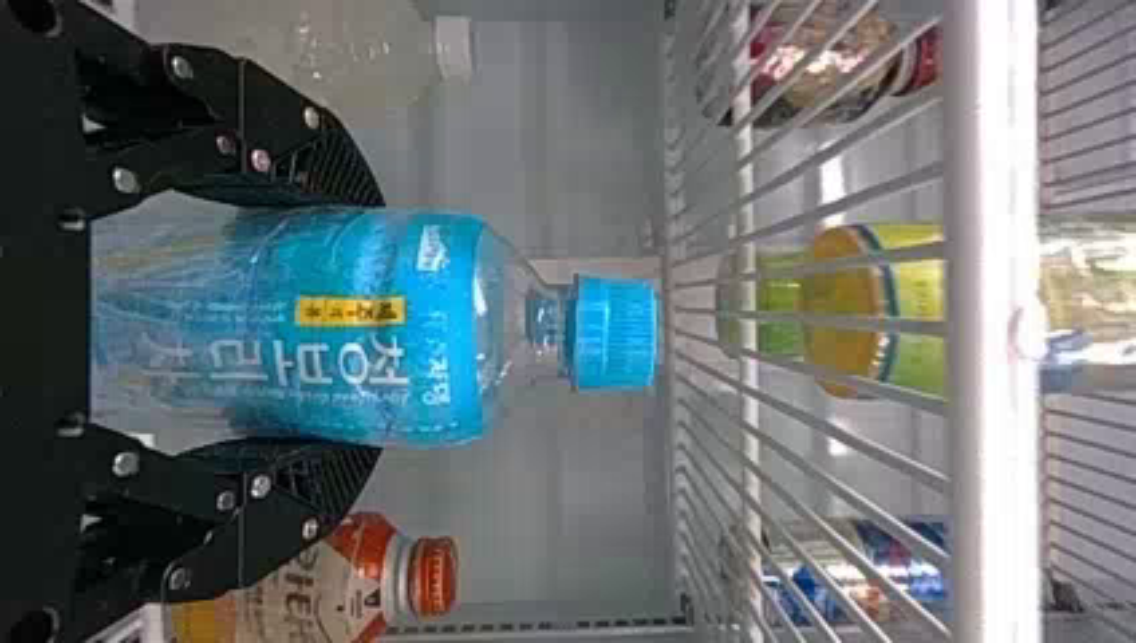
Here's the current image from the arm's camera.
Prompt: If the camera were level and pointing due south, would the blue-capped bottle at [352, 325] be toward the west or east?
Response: East.

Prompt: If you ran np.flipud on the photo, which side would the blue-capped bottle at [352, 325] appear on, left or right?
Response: Left.

